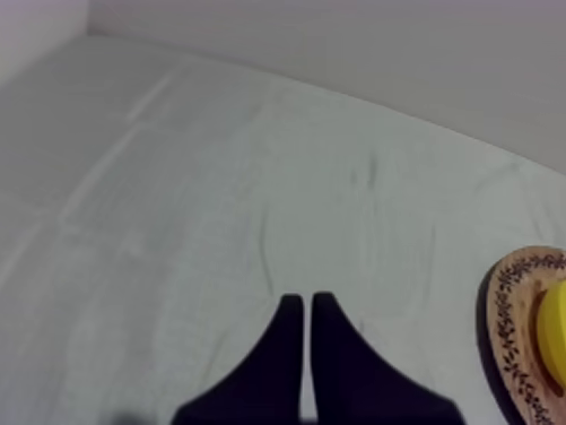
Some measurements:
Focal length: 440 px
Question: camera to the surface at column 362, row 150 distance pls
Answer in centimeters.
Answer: 54.5 centimeters

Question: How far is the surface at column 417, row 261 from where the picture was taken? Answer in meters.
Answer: 0.417 meters

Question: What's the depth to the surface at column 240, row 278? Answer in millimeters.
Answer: 360 millimeters

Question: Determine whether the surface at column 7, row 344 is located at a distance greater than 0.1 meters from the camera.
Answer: Yes

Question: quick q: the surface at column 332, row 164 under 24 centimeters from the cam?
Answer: No

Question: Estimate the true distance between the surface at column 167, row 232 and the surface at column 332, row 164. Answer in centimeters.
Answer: 21.6 centimeters

